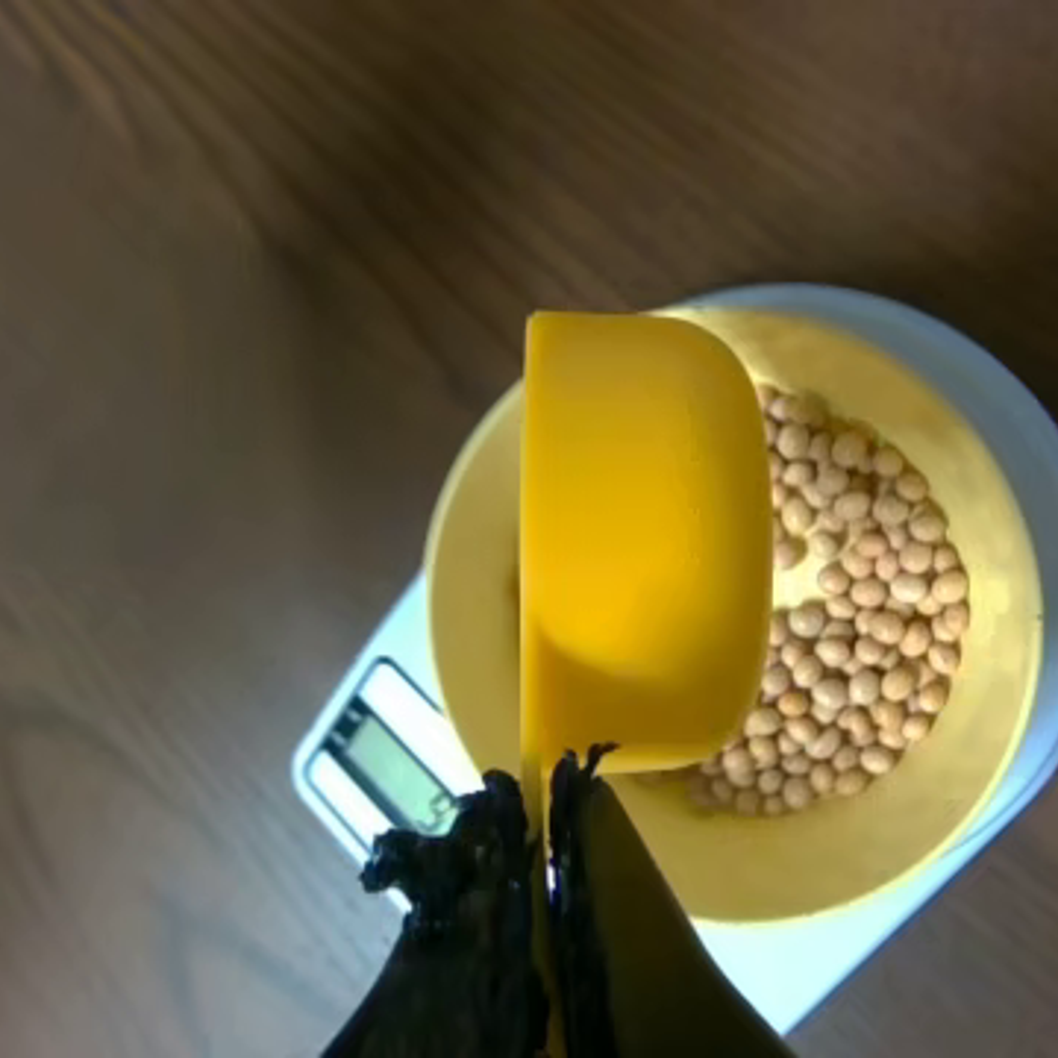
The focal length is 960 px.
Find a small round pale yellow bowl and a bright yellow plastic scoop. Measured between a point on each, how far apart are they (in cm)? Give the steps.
Small round pale yellow bowl: pixel (777, 868), depth ≈ 19.3 cm
Bright yellow plastic scoop: pixel (642, 451), depth ≈ 11.7 cm
Gap across the image ≈ 8.8 cm
Depth gap = 19.3 - 11.7 = 7.6 cm
Total distance = √(gap across the image² + depth gap²) = √(8.8² + 7.6²) = 11.6 cm
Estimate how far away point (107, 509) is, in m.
0.36
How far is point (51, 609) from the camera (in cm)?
36.8
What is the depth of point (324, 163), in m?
0.32
